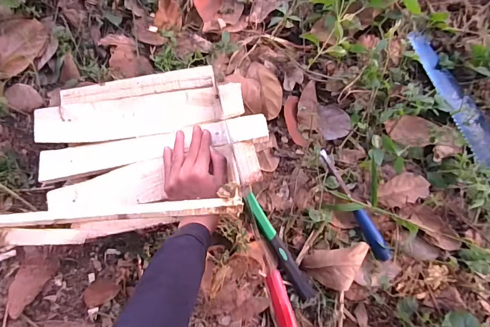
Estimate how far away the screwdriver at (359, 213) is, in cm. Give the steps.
Opposite edges: (323, 149), (386, 261)
Physical size parallel to the image plane ≈ 23.8 cm
Size in pixels = √((386 − 323)² + (261 − 149)²) = 129 px
Focal length ≈ 360 px
Distance = focal length × physical size ÷ size in pixels = 360 × 23.8 ÷ 129 = 66.4 cm
